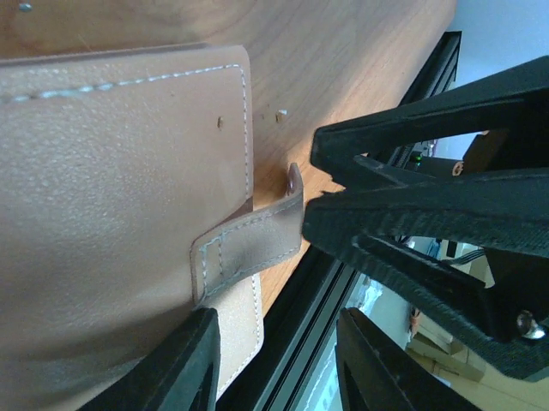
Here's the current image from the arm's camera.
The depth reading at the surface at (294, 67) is 139 mm.
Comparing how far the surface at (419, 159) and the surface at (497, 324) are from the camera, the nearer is the surface at (497, 324).
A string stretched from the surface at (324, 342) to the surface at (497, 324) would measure 160 mm.
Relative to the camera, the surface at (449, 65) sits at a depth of 468 mm.
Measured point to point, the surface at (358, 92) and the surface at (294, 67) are 80 mm apart.
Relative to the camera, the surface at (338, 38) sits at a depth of 168 mm.
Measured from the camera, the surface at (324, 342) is 237 mm away.
